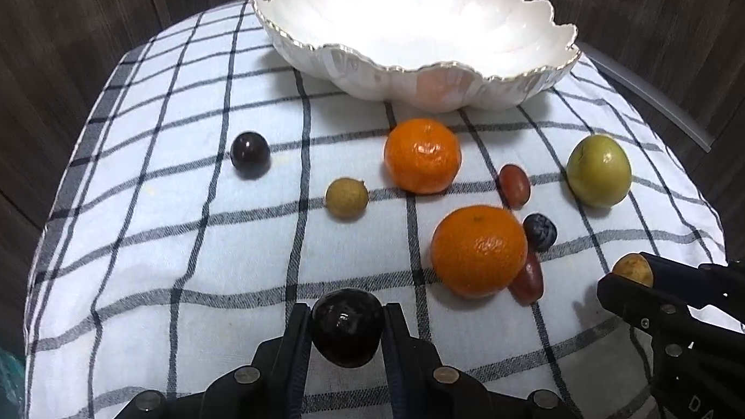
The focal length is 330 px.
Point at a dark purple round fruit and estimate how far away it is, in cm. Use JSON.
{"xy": [348, 320], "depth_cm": 10.7}
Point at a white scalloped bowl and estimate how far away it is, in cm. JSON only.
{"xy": [438, 39], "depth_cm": 28.8}
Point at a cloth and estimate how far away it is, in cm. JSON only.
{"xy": [167, 264], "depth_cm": 16.7}
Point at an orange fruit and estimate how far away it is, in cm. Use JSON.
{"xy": [480, 244], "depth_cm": 13.3}
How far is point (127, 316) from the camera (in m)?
0.147
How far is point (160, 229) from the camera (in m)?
0.181
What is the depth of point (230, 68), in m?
0.275
